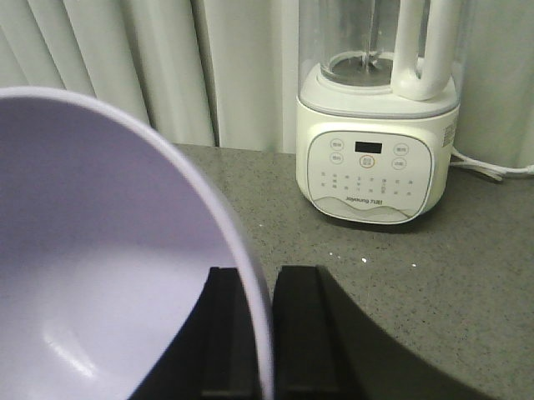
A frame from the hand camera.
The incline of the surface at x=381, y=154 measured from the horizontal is 89 deg.
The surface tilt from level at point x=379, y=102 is 12 deg.
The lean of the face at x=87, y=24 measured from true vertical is 1 deg.
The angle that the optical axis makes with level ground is 37 deg.
